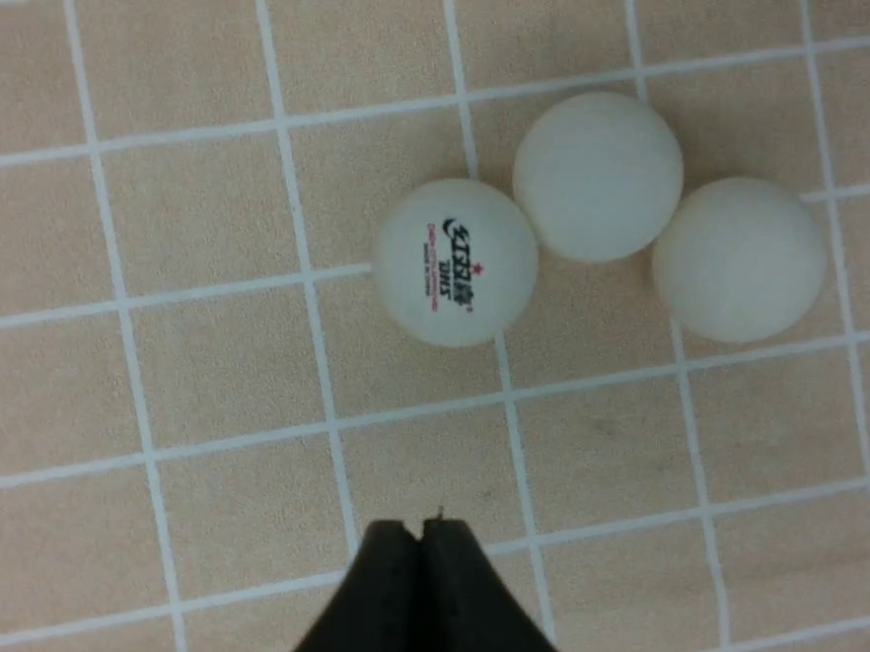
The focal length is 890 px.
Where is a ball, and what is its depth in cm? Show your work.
Position in the image: (454, 245)
Opposite edges: (396, 322), (514, 204)
Apparent span = √((514 - 396)² + (322 - 204)²) = 167 px
True span ≈ 3.7 cm
Distance from the camera = focal length · true span / apparent span = 890 · 3.7 / 167 = 19.7 cm
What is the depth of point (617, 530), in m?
0.237
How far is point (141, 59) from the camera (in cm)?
22.1
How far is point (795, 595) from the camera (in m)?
0.242
